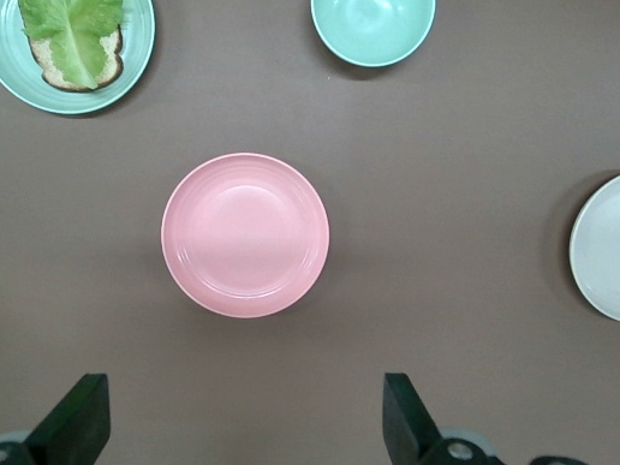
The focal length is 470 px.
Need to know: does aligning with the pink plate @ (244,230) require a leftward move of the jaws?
Yes.
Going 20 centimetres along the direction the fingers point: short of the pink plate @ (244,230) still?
Yes.
